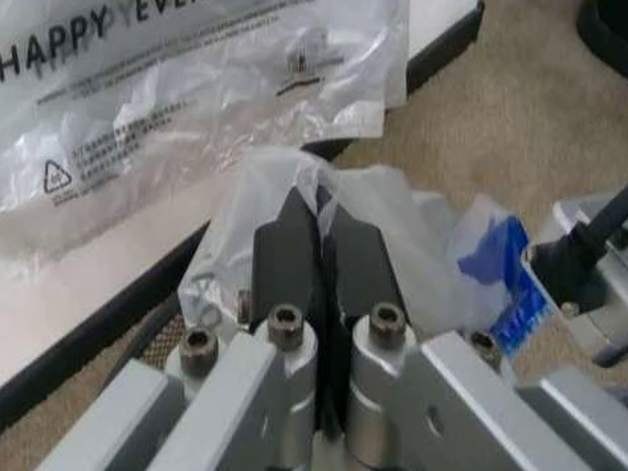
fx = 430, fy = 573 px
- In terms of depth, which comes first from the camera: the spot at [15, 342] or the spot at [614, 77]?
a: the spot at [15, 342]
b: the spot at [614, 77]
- a: the spot at [15, 342]
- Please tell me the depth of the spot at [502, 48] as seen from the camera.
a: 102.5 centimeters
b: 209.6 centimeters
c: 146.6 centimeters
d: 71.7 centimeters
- d: 71.7 centimeters
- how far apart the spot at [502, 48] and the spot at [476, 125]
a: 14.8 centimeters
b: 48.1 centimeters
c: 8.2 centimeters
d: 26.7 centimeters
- a: 14.8 centimeters
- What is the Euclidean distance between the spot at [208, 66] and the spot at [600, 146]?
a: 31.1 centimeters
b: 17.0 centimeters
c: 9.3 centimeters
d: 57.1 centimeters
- d: 57.1 centimeters
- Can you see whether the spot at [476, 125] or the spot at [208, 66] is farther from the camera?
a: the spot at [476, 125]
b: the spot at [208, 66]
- a: the spot at [476, 125]
